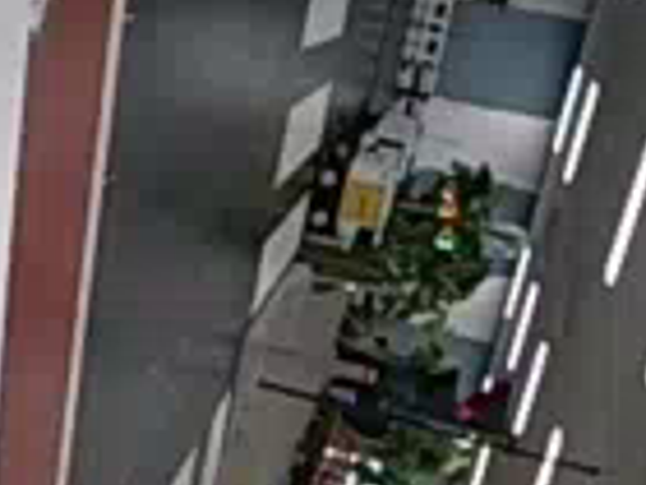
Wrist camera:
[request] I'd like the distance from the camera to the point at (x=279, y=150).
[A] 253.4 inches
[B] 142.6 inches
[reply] [A] 253.4 inches
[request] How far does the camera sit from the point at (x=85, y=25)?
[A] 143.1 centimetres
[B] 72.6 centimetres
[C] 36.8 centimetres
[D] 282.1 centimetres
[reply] [D] 282.1 centimetres
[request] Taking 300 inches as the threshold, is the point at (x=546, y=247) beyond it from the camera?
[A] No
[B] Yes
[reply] [B] Yes
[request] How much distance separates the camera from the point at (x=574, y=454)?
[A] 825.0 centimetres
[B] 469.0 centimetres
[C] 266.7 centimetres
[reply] [A] 825.0 centimetres
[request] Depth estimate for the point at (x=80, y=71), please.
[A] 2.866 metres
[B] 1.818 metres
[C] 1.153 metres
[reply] [A] 2.866 metres
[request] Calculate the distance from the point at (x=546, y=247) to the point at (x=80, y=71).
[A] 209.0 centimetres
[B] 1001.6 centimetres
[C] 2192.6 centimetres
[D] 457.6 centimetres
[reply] [B] 1001.6 centimetres
